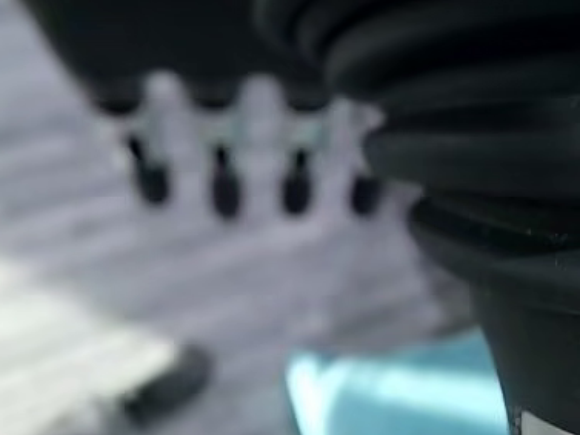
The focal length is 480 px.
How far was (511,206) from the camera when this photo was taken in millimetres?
66

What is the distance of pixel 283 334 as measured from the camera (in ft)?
1.965

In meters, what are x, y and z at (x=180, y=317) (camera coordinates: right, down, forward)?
(-0.136, 0.124, 0.586)

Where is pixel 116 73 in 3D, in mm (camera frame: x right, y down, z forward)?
(-34, -28, 101)

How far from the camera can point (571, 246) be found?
0.203ft

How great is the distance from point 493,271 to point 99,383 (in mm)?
558

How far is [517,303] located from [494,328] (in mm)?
11

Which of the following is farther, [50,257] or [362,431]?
[50,257]

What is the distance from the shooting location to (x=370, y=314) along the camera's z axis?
636 millimetres

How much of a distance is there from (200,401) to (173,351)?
71 mm

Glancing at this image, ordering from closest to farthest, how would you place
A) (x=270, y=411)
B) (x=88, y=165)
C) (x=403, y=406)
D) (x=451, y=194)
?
(x=451, y=194)
(x=403, y=406)
(x=270, y=411)
(x=88, y=165)

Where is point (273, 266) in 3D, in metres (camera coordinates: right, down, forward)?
(-0.023, 0.066, 0.642)

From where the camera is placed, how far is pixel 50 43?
0.307 feet

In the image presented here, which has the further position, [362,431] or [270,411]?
[270,411]

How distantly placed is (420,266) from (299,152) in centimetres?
55.1

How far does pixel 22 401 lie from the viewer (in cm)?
51.1

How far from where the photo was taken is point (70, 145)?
66.8 cm

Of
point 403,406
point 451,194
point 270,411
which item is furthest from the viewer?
point 270,411

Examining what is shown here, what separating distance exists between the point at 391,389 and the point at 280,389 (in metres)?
0.161

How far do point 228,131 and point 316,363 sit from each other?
0.451 meters

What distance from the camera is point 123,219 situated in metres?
0.633

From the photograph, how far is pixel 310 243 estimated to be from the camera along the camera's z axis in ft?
2.193

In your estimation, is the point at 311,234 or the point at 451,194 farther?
the point at 311,234
